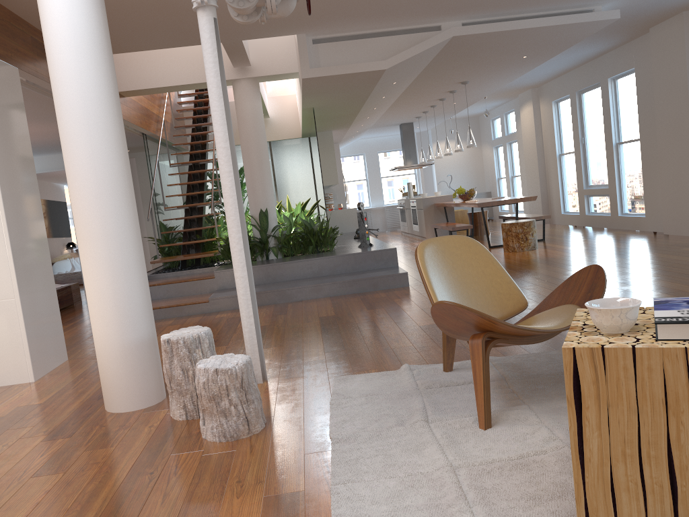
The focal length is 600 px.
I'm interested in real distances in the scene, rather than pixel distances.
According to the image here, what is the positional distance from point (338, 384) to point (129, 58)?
18.0 feet

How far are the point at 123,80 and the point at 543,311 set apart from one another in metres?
5.99

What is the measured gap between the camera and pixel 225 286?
6.75 meters

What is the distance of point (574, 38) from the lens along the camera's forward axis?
7008mm

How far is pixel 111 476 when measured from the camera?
241 cm

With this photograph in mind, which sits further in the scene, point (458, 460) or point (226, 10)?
point (226, 10)

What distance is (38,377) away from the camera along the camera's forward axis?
4202 millimetres

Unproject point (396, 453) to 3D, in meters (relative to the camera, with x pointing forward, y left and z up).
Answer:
(2.29, -0.20, -0.75)

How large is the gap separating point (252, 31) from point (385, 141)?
1054 cm

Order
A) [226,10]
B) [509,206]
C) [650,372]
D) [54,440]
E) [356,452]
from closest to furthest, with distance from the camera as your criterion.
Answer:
[650,372] < [356,452] < [54,440] < [226,10] < [509,206]

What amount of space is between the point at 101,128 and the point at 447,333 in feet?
6.71

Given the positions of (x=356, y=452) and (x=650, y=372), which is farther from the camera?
(x=356, y=452)

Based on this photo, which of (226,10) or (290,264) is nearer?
(226,10)

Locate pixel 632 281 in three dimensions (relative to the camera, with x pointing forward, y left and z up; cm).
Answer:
(507, -245, -20)

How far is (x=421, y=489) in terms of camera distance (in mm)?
1986

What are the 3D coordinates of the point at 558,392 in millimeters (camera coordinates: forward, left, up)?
(2711, -971, -607)

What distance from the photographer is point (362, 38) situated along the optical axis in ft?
20.7

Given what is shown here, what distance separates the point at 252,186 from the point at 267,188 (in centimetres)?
18

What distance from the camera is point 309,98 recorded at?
7.33m

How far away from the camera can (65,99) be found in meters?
3.06

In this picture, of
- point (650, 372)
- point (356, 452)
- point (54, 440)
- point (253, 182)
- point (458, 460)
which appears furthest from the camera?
point (253, 182)

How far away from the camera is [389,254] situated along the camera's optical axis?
22.5 ft

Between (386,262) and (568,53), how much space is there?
4.56 m
